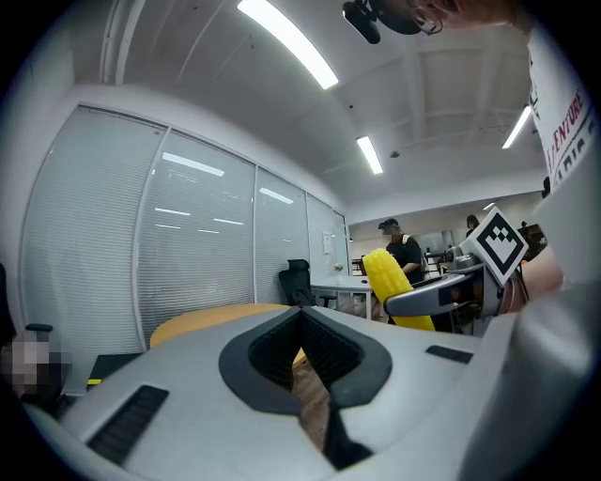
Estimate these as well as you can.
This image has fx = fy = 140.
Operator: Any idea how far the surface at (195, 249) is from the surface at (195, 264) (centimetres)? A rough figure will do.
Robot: approximately 13cm
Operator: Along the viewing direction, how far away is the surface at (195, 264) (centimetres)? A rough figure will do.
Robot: approximately 103cm
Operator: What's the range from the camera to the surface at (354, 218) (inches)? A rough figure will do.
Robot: approximately 162in
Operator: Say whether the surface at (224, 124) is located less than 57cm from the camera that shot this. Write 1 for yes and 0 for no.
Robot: 0
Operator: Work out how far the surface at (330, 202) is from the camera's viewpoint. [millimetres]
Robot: approximately 3411mm
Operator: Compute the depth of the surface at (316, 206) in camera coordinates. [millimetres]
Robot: approximately 2841mm
